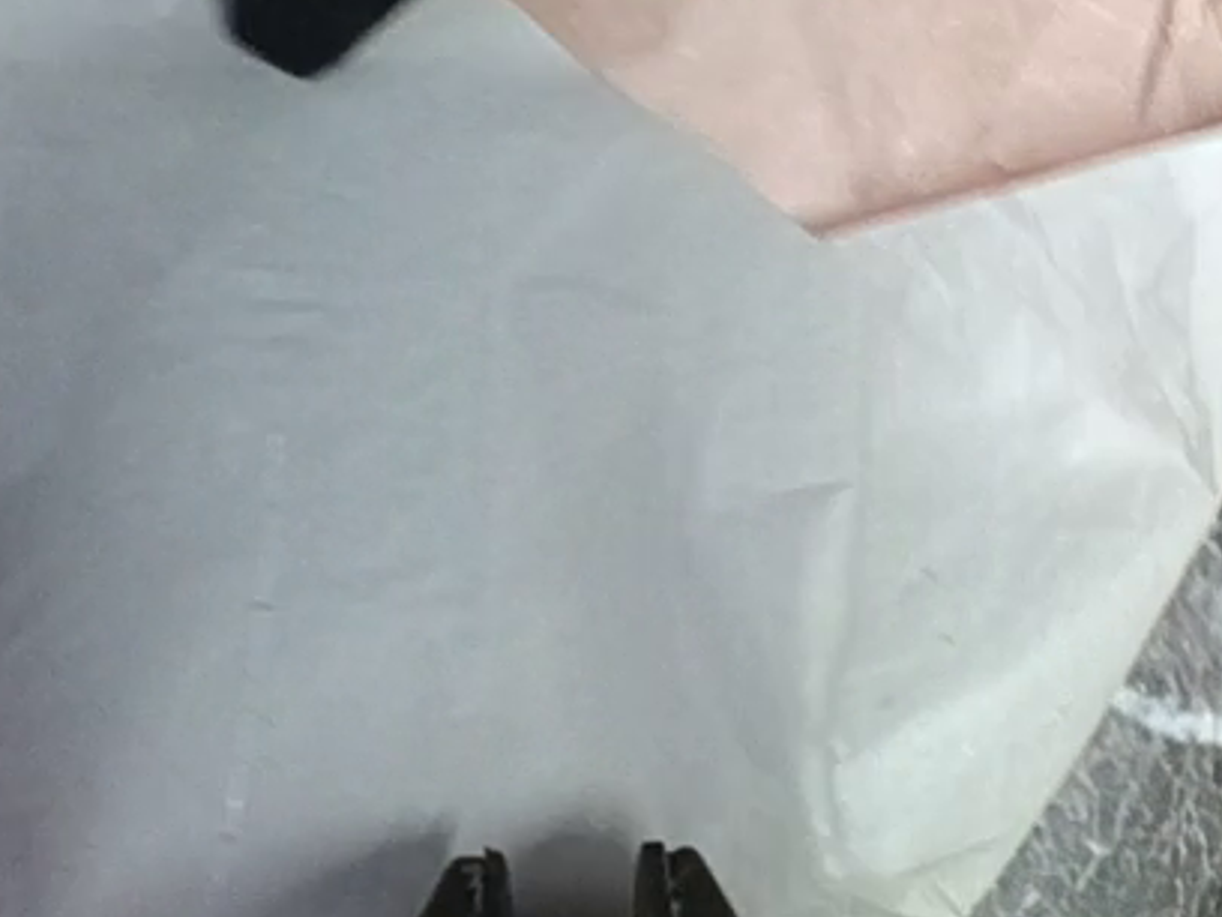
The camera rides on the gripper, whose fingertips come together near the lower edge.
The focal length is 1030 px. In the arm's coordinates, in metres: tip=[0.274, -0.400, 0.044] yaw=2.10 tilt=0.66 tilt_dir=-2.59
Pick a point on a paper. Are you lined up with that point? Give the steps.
Paper: pixel (202, 495)
Spot straight below the gripper: (578, 855)
Gap right in the image ≈ -0.044 m
Gap up in the image ≈ 0.042 m
Image right, in the arm's axes = (cos(yaw), sin(yaw)) = (cos(2.10), sin(2.10)) = (-0.505, 0.863)
Image up, in the arm's axes = (-sin(yaw), cos(yaw)) = (-0.863, -0.505)
Move = gap right × image right + gap up × image up = -0.044 × (-0.505, 0.863) + 0.042 × (-0.863, -0.505) = (-0.014, -0.059) m
New position = tip + move = (0.274, -0.400) + (-0.014, -0.059) = (0.260, -0.459) m
Length of the move = √((-0.014)² + (-0.059)²) = 0.061 m
Lined up (within 0.02 m)? 0.061 ≥ 0.02, so no
